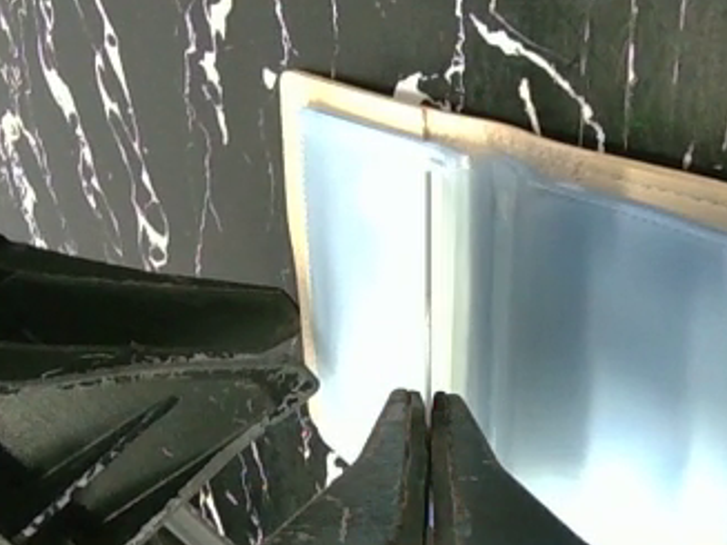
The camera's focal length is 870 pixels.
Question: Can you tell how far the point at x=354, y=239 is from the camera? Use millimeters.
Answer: 217 mm

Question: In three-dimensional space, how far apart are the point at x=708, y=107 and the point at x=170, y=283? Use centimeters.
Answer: 15.5 cm

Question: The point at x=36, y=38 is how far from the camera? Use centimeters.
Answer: 36.0 cm

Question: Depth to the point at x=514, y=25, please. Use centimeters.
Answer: 16.0 cm

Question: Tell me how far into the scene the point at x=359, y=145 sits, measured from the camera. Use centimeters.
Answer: 20.5 cm

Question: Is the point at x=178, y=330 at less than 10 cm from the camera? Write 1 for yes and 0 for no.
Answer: 0

